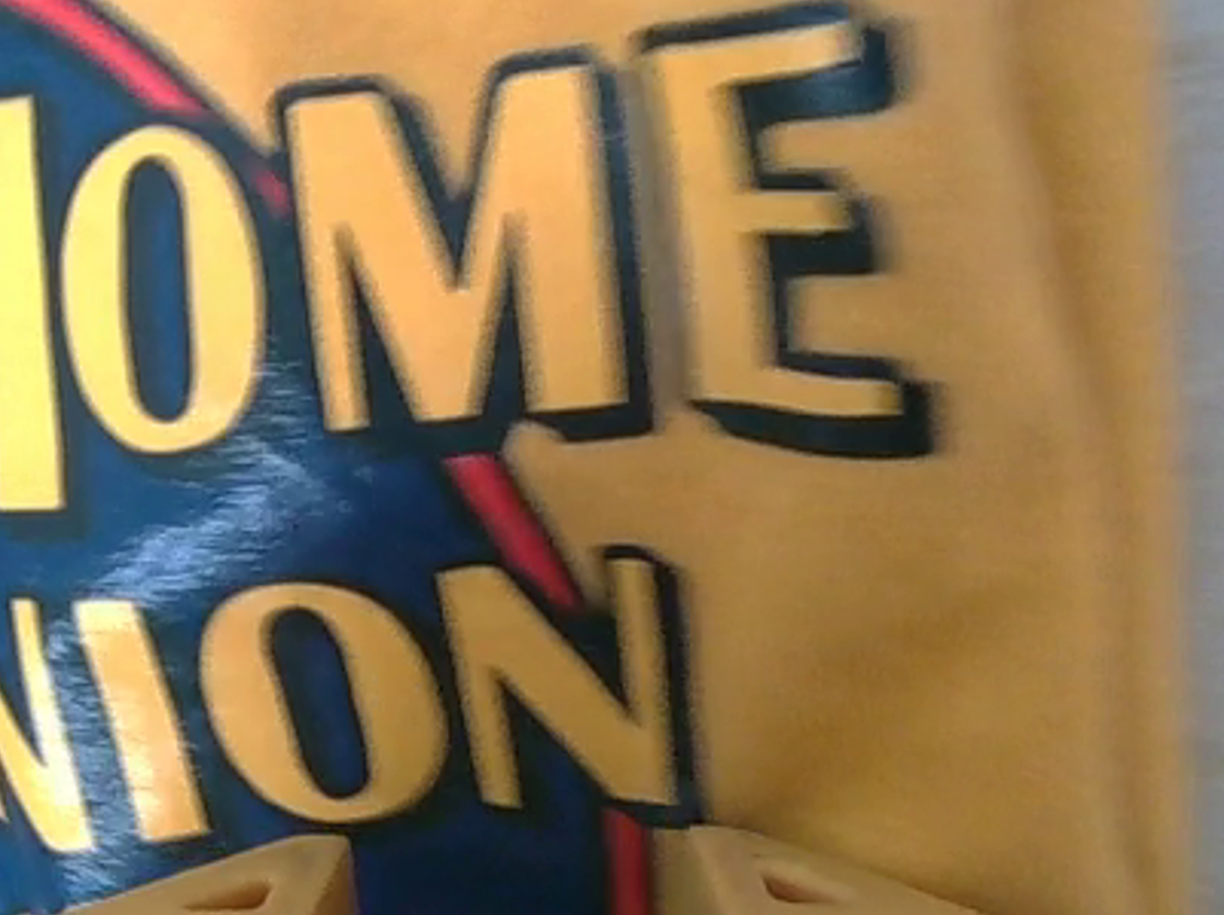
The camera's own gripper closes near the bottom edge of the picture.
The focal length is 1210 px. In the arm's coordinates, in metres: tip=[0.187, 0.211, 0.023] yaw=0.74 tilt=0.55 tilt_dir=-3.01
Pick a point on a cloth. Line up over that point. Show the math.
Cloth: at (407, 294)
Where the gripper would land: (521, 889)
Offset right in the picture ~ -0.006 m
Offset up in the picture ~ 0.046 m
Picture right, in the arm's axes = (cos(yaw), sin(yaw)) = (cos(0.74), sin(0.74)) = (0.738, 0.674)
Picture up, in the arm's axes = (-sin(yaw), cos(yaw)) = (-0.674, 0.738)
Move = offset right * picture right + offset up * picture up = -0.006 * (0.738, 0.674) + 0.046 * (-0.674, 0.738) = (-0.035, 0.030) m
Goal = tip + move = (0.187, 0.211) + (-0.035, 0.030) = (0.152, 0.241) m
Distance to move = sqrt((-0.035)**2 + 0.030**2) = 0.046 m
Lined up before moving (within 0.02 m)? 0.046 >= 0.02, so no
